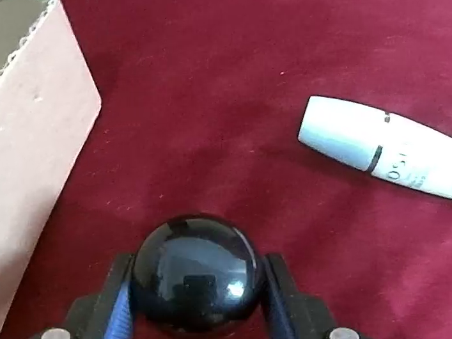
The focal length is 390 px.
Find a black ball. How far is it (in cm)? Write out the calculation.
Pixel: (199, 276)
Endpoints: (141, 244), (253, 308)
Apparent size = sqrt((253 - 141)**2 + (308 - 244)**2) = 129 px
Real size ~ 3.6 cm
Depth = focal length * real size / apparent size = 390 * 3.6 / 129 = 10.9 cm
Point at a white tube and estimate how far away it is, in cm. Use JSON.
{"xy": [397, 149], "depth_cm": 13.7}
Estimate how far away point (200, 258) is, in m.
0.102
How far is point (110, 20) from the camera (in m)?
0.214
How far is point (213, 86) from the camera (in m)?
0.185
